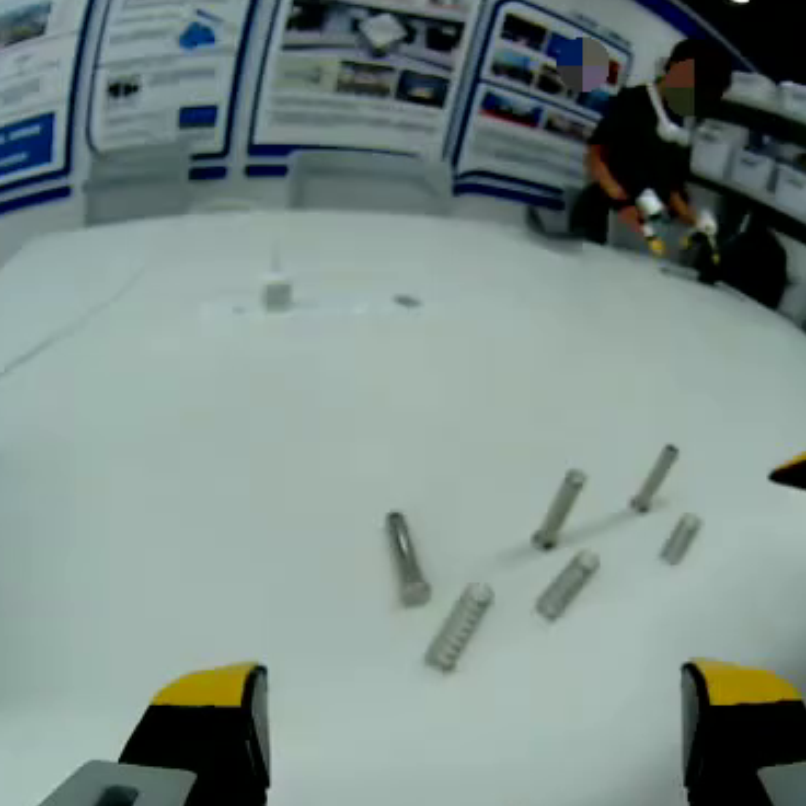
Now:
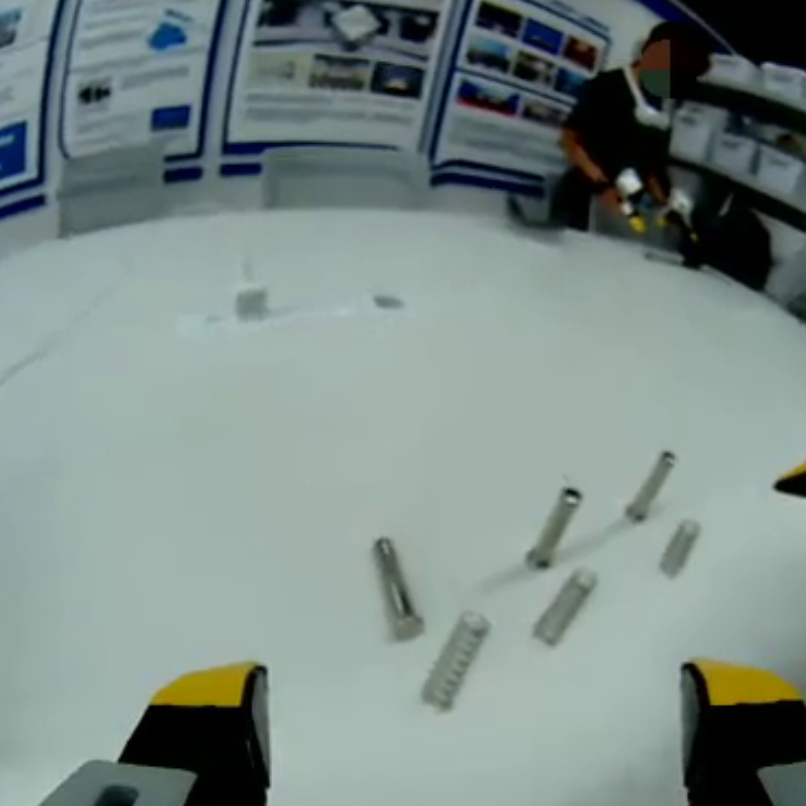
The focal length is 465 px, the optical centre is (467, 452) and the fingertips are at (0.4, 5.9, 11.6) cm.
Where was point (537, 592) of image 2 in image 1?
[541, 570]
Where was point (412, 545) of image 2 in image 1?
[422, 520]
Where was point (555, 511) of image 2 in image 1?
[559, 495]
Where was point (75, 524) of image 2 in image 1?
[94, 492]
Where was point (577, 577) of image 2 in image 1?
[579, 558]
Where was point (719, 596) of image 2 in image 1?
[720, 588]
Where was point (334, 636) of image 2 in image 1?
[343, 601]
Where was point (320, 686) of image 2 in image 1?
[327, 654]
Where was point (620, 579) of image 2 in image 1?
[622, 564]
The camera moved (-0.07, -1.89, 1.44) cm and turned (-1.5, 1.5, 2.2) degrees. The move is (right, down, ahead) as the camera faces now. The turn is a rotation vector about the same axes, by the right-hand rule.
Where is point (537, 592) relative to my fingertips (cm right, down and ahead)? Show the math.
Same point in image 1: (541, 570)
Lens distortion: small
Corrected for the turn = (541, 570) rotated by (1.5, -1.5, -2.2) degrees = (532, 554)
Disparity in y = 554 - 592 = -38 px
Pixels from centre = 554 - 452 = 102 px
Depth = (focal length * move down - pixels from centre * move ahead) / disparity = (465 * (-1.89) - 102 * 1.44) / (-38) = (-878.85 - 146.88) / (-38) = -1025.73 / (-38) = 27.0 cm
Right of the camera ≈ 4.3 cm
Down from the camera ≈ 8.5 cm
Offset = (right, down, depth) - fingertips = (4.3, 8.5, 27.0) - (0.4, 5.9, 11.6) = (3.9, 2.6, 15.4) cm
Is that point where the fingertips would close? no
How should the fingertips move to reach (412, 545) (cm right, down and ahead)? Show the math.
Same point in image 1: (422, 520)
Lens distortion: small
Corrected for the turn = (422, 520) rotated by (1.5, -1.5, -2.2) degrees = (412, 510)
Disparity in y = 510 - 545 = -35 px
Pixels from centre = 510 - 452 = 58 px
Depth = (focal length * move down - pixels from centre * move ahead) / disparity = (465 * (-1.89) - 58 * 1.44) / (-35) = (-878.85 - 83.52) / (-35) = -962.37 / (-35) = 27.5 cm
Right of the camera = (x - centre x) * depth / focal length = (412 - 467) * 27.5 / 465 = -3.3 cm
Down from the camera = (y - centre y) * depth / focal length = (545 - 452) * 27.5 / 465 = 5.5 cm
Offset = (right, down, depth) - fingertips = (-3.3, 5.5, 27.5) - (0.4, 5.9, 11.6) = (-3.7, -0.4, 15.9) cm
Is that point where the fingertips would close? no
